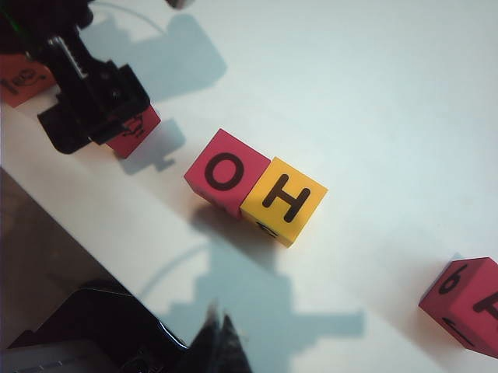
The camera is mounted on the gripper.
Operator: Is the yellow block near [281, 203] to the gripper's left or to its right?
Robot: right
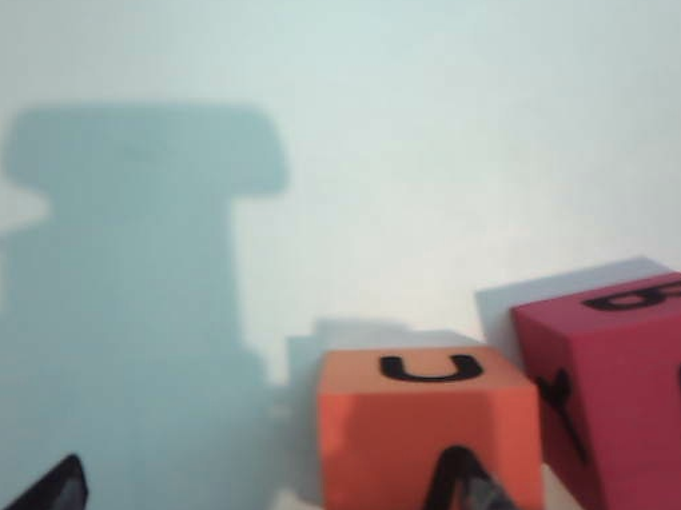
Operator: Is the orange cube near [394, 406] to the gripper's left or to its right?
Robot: right
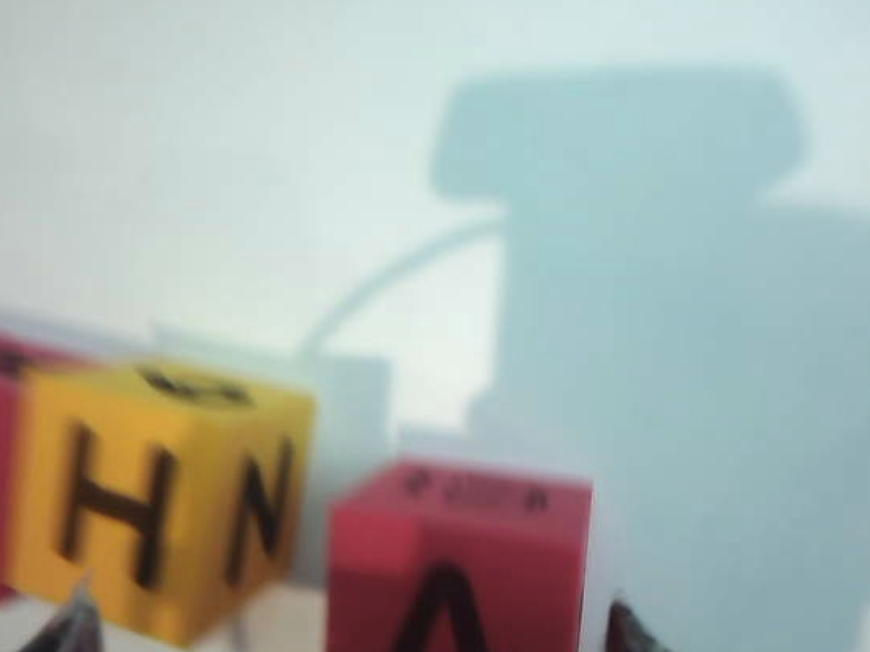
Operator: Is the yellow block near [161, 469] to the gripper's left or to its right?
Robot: left
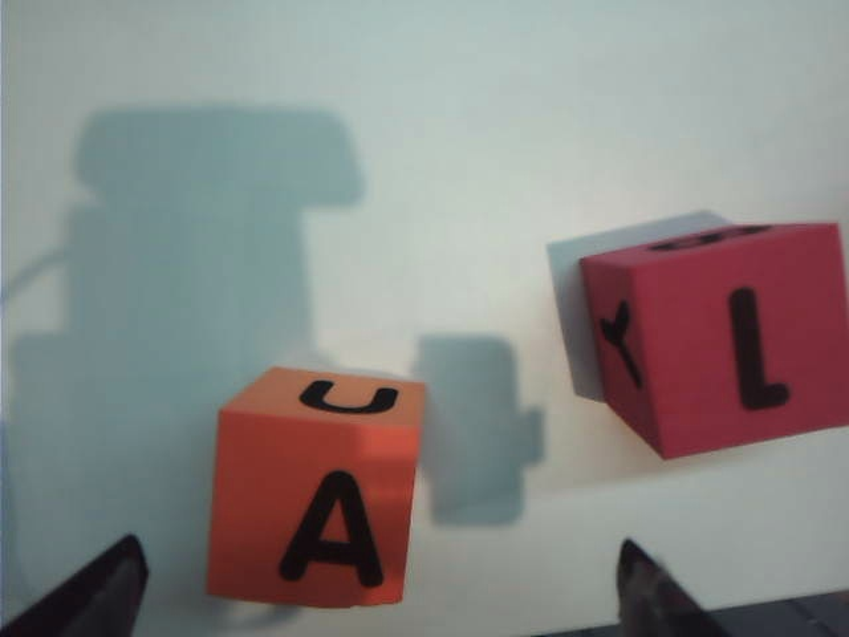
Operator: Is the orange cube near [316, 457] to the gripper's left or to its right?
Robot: left
